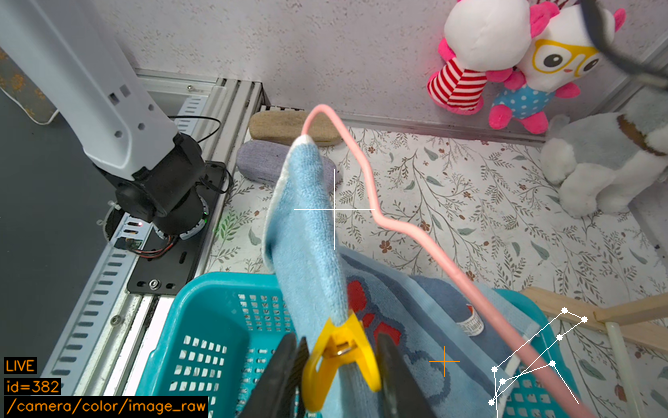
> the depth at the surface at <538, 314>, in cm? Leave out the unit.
26.4
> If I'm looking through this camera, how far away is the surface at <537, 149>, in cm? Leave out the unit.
54.0
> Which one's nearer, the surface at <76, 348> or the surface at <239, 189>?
surface at <76, 348>
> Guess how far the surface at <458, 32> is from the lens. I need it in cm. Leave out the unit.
40.3
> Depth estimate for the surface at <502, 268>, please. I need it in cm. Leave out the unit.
40.3
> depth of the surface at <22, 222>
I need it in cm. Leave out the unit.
37.2
